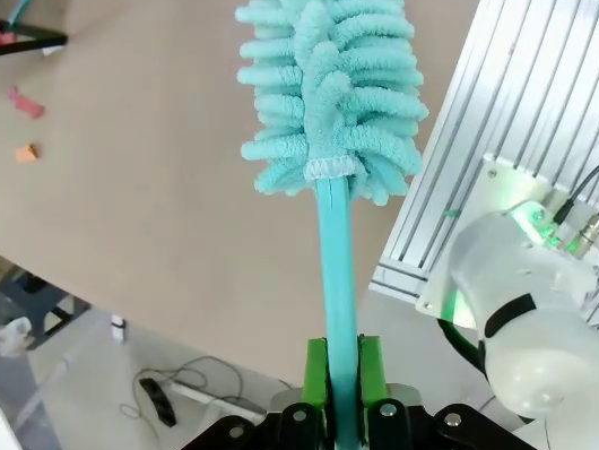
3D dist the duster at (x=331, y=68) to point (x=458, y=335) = 50.8 centimeters
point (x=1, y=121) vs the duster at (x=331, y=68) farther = point (x=1, y=121)
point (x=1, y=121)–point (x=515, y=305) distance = 64.2 centimeters
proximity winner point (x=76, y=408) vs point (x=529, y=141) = point (x=529, y=141)
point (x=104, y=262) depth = 48.3 centimeters
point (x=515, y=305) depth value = 33.9 centimeters
